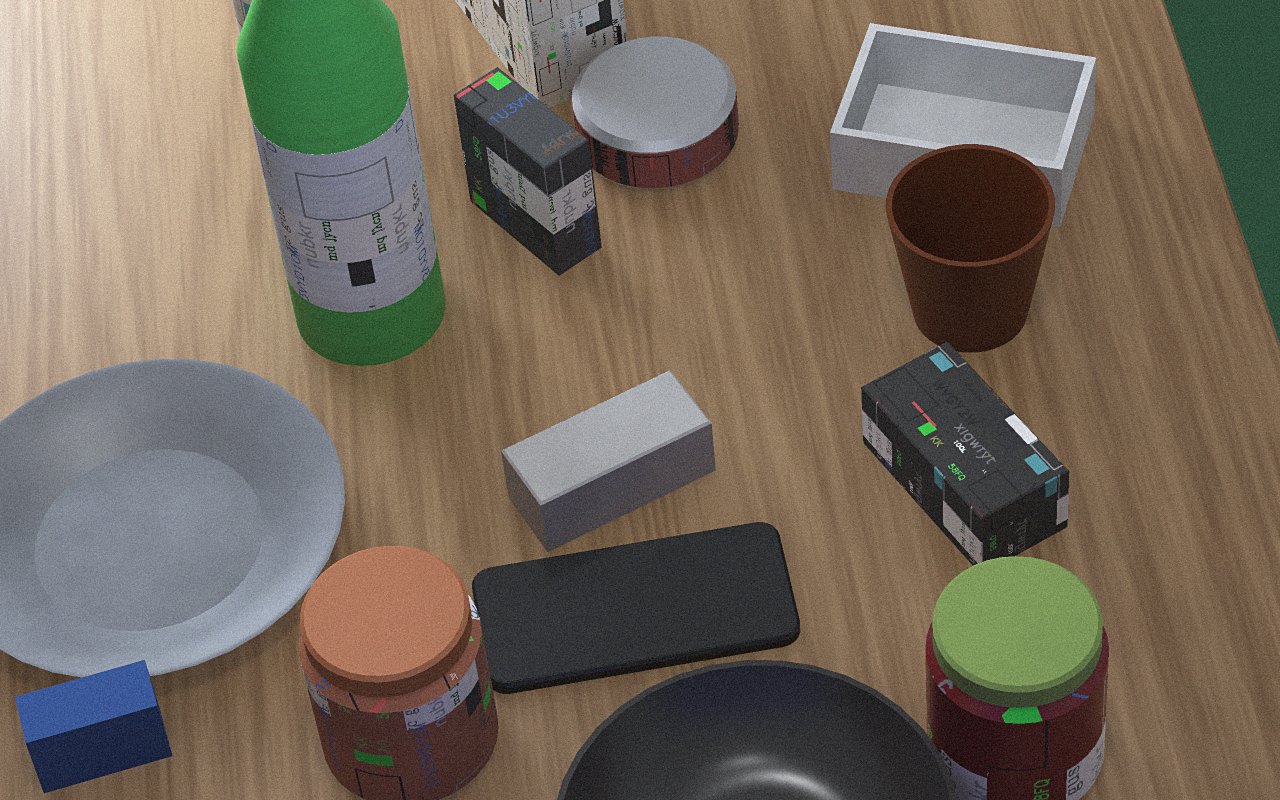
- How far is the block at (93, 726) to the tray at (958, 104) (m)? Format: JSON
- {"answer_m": 0.57}
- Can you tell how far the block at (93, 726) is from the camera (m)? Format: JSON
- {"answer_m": 1.55}
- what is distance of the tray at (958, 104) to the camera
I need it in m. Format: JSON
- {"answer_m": 1.81}
